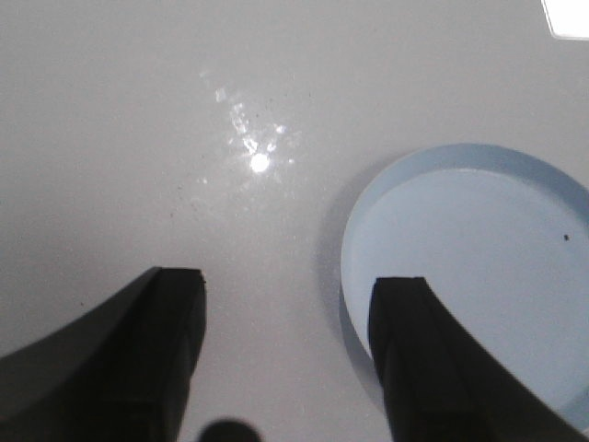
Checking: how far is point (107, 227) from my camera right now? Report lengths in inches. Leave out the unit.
12
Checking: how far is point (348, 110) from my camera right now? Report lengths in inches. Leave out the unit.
14
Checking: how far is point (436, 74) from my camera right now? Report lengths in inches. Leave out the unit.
14
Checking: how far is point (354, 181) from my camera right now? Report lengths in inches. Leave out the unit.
13
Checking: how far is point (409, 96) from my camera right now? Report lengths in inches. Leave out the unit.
14
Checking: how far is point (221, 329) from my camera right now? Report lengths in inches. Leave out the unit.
11
